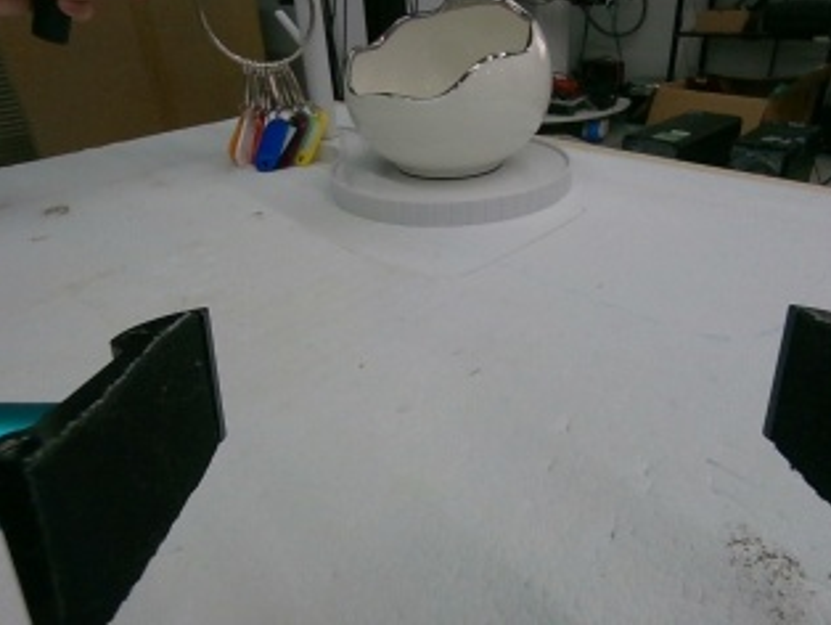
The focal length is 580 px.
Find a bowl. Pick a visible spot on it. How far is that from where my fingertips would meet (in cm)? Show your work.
Where the fingertips would meet: pixel (476, 340), depth ≈ 11.2 cm
Bowl: pixel (432, 125), depth ≈ 33.6 cm
Ahead = object depth − fingertip depth = 33.6 − 11.2 = 22.4 cm
Right of the fingertips ≈ -0.8 cm
Down from the fingertips ≈ -11.2 cm
Distance = √(ahead² + right² + down²) = √(22.4² + (-0.8)² + (-11.2)²) = 25.1 cm
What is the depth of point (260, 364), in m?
0.230
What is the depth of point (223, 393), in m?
0.215
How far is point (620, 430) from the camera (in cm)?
18.5
